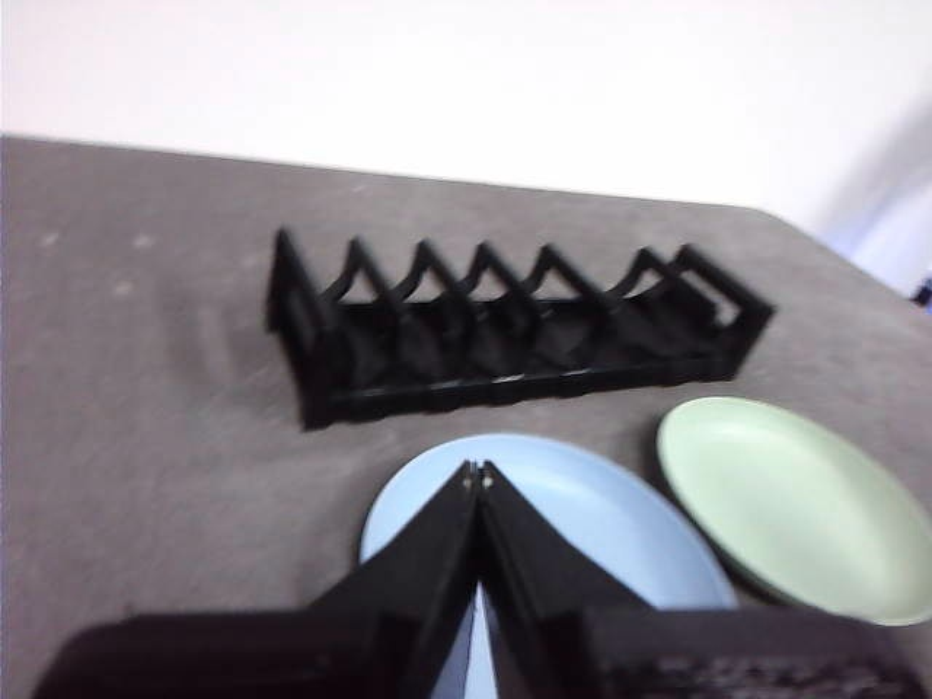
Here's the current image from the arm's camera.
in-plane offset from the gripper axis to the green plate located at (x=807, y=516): right 9 inches; down 8 inches
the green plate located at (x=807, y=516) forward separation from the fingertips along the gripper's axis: 11 inches
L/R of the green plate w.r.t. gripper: right
